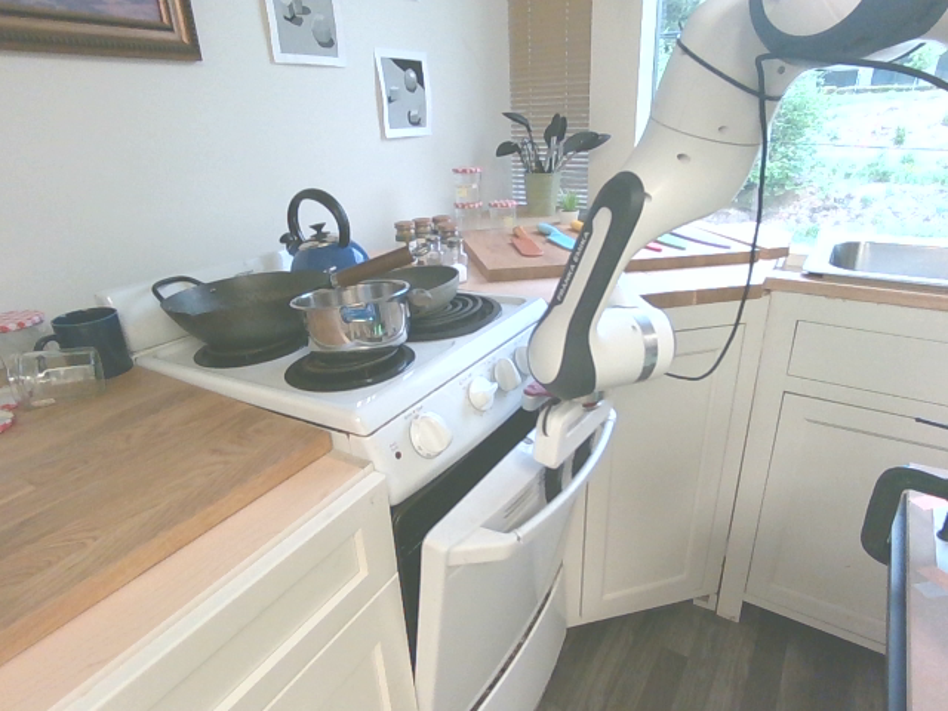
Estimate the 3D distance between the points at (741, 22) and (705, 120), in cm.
7.7
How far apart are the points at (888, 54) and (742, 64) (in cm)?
10.3
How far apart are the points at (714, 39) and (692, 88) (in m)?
0.040
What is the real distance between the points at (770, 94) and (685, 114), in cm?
7.1
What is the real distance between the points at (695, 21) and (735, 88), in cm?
7.1
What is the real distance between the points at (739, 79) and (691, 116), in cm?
4.6
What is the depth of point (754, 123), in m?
0.523
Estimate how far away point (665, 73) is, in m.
0.546
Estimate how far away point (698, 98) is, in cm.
51.6
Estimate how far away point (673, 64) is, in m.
0.534
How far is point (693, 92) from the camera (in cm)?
51.7
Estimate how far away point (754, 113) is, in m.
0.516
